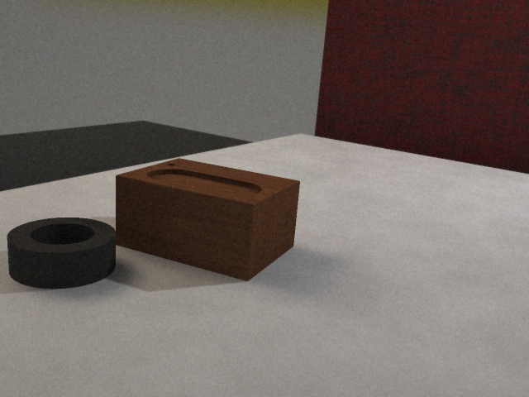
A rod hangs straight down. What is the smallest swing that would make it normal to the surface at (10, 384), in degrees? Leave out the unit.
0
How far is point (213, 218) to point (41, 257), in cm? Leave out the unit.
8.7
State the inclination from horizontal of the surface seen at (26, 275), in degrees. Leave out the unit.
90
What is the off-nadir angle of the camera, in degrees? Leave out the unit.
74
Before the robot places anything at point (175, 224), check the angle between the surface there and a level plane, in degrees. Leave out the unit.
90
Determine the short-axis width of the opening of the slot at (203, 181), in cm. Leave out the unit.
3.2
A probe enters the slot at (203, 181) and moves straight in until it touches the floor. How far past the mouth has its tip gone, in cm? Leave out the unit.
0.3
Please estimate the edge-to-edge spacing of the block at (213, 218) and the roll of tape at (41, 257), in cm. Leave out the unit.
1.4
